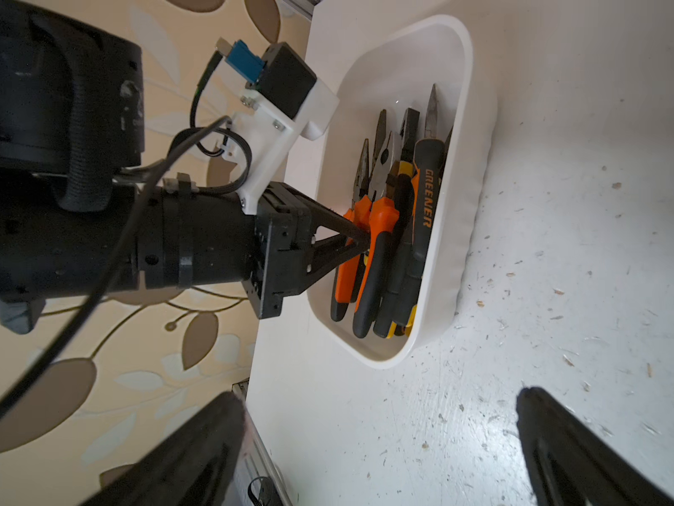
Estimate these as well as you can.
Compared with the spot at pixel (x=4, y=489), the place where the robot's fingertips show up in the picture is higher.
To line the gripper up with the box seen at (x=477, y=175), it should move 3 in to the right and 2 in up.
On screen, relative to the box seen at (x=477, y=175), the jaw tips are lower.
